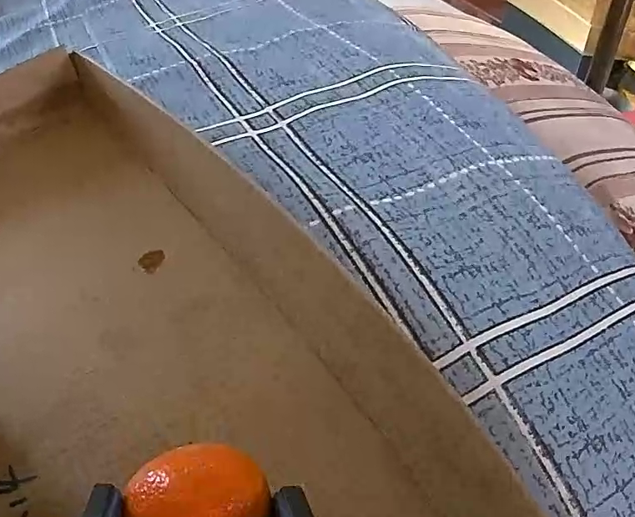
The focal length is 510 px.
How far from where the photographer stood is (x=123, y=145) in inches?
9.26

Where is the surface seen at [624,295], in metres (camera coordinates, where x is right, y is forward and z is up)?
(0.126, 0.183, -0.007)

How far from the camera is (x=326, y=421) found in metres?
0.15

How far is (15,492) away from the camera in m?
0.12

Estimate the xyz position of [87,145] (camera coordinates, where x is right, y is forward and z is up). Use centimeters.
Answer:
(-11.2, 23.9, 6.1)

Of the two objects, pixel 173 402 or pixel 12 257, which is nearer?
pixel 173 402

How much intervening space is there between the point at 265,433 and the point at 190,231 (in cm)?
8.9

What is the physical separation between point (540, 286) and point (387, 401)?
0.08m

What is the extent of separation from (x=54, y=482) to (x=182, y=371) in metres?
0.06

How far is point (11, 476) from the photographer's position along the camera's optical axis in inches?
5.06

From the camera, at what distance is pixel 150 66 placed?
11.53 inches

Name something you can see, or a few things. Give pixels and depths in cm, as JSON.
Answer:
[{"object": "orange tangerine", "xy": [198, 509], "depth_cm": 9.8}]

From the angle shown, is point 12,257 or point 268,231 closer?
point 268,231

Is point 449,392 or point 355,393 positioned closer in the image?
point 449,392

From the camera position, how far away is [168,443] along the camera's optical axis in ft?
0.46

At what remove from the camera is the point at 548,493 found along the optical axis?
0.436ft

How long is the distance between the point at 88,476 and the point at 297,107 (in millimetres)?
197

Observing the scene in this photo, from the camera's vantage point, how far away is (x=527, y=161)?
0.23 m
